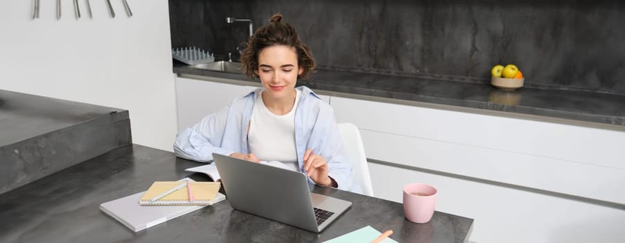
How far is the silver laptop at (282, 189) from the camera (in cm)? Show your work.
Edges: (214, 163), (351, 204)
Actual size ≈ 31.4 cm
Apparent size = √((351 − 214)² + (204 − 163)²) = 143 px
Focal length ≈ 490 px
Distance from the camera = focal length × actual size / apparent size = 490 × 31.4 / 143 = 107.6 cm
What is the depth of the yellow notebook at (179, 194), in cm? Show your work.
Edges: (143, 193), (218, 193)
Actual size ≈ 18.8 cm
Apparent size = 218 − 143 = 75 px
Distance from the camera = focal length × actual size / apparent size = 490 × 18.8 / 75 = 122.8 cm
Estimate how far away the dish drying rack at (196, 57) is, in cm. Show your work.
Edges: (172, 57), (213, 54)
Actual size ≈ 28.3 cm
Apparent size = √((213 − 172)² + (57 − 54)²) = 41 px
Distance from the camera = focal length × actual size / apparent size = 490 × 28.3 / 41 = 338.2 cm
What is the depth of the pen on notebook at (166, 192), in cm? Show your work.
Edges: (151, 200), (187, 182)
Actual size ≈ 10.1 cm
Apparent size = √((187 − 151)² + (200 − 182)²) = 40 px
Distance from the camera = focal length × actual size / apparent size = 490 × 10.1 / 40 = 123.7 cm
